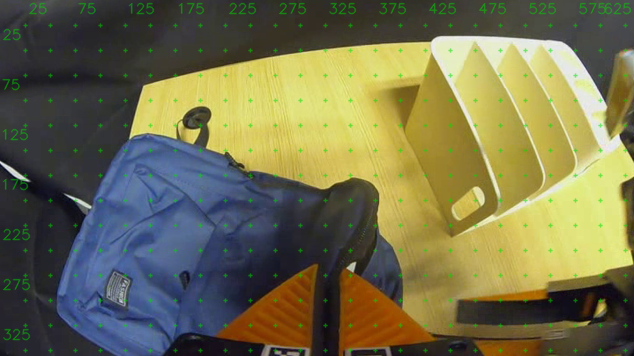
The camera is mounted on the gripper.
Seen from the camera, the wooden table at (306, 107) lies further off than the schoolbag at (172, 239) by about 0.23 metres.
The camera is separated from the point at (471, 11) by 0.43 metres.
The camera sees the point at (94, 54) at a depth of 0.35 metres.
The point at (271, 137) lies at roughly 0.46 metres from the camera.
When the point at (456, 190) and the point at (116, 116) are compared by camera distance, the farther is the point at (116, 116).
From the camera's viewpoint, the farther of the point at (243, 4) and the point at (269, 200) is the point at (243, 4).
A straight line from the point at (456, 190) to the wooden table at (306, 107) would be 0.30 metres long.
